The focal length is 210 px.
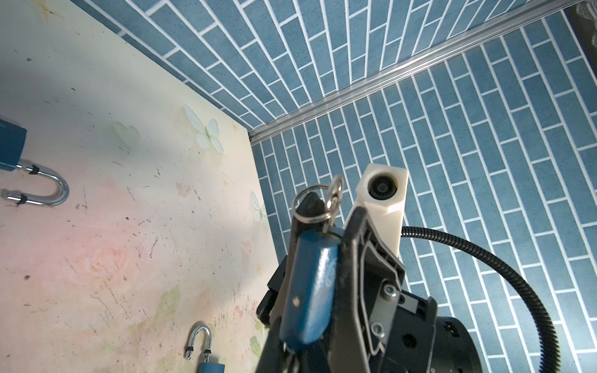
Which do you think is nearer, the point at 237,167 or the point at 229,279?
the point at 229,279

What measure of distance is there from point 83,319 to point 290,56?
507 millimetres

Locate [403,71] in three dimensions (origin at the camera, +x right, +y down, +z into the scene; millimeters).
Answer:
(314, -342, 579)

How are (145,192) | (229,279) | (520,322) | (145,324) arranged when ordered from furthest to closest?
(520,322)
(229,279)
(145,192)
(145,324)

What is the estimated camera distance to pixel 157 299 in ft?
0.86

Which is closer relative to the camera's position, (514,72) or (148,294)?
(148,294)

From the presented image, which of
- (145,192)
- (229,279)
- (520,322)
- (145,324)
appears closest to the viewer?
(145,324)

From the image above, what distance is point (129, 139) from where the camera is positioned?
0.28m

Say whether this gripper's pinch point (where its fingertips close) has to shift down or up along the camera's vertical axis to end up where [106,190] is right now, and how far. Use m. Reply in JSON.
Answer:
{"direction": "up", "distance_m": 0.066}

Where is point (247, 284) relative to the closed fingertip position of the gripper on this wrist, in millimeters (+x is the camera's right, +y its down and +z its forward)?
(-92, 109, 353)

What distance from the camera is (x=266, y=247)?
577 mm

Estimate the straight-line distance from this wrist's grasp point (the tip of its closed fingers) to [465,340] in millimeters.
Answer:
150

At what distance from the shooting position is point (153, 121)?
13.03 inches

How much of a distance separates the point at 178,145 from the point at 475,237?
707mm

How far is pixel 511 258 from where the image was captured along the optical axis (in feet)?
1.65

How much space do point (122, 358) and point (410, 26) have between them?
0.71 m

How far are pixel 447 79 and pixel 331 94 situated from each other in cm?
30.4

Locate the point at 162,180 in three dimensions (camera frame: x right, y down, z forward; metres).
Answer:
(-0.193, -0.033, 0.315)

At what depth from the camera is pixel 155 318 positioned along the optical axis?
253 millimetres

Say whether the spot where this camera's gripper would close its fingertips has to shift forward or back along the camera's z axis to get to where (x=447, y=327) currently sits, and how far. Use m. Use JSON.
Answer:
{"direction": "forward", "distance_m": 0.071}

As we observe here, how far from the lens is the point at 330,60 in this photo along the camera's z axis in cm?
49.1

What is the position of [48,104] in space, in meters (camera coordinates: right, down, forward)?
(-0.246, -0.095, 0.213)

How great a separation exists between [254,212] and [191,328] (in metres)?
0.30

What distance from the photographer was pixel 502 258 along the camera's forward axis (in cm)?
51.0

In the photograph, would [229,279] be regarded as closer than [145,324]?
No

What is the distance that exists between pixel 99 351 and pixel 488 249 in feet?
2.46

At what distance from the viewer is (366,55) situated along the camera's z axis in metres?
0.51
